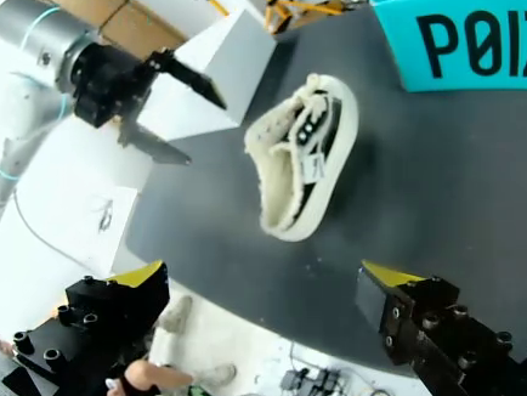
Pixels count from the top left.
- Am I right that the shoe @ (300,143) is wider than 7 cm?
- Yep.
- What distance is the shoe @ (300,143) from the camera at? Reply in plain English.
- Roughly 30.4 cm.
